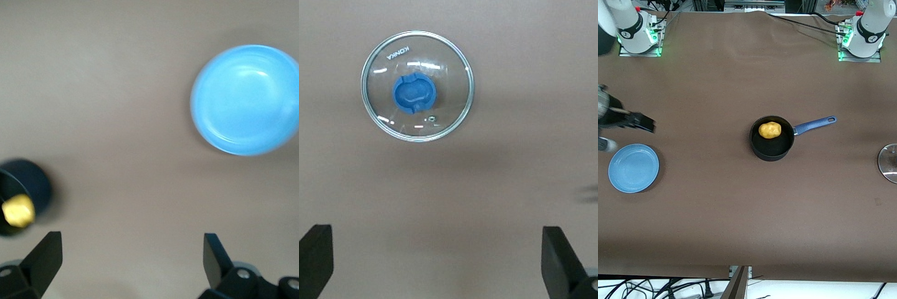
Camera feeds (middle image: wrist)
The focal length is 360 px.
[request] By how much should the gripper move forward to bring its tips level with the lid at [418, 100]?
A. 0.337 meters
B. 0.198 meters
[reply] A
